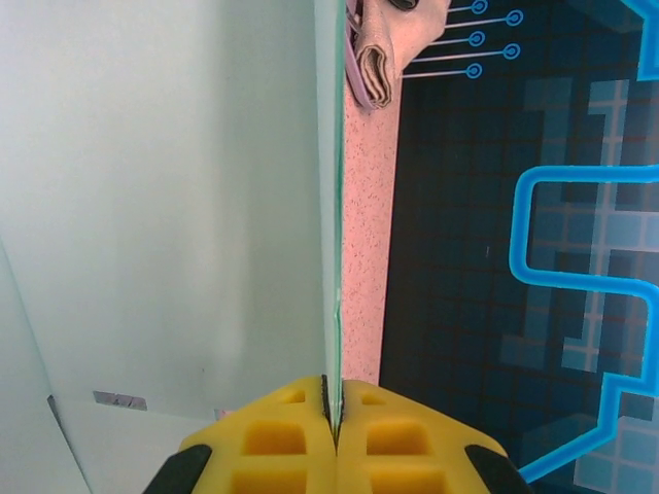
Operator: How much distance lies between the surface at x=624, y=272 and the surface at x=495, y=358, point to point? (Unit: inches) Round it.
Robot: about 6 in
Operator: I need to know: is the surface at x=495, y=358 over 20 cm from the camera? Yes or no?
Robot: yes
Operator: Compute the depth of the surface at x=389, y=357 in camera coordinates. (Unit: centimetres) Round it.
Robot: about 52 cm
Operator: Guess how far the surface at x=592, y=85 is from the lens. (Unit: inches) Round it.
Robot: about 17 in
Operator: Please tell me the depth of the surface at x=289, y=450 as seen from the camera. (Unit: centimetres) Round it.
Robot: about 7 cm
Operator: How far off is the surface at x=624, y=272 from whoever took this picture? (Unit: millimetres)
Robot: about 418 mm
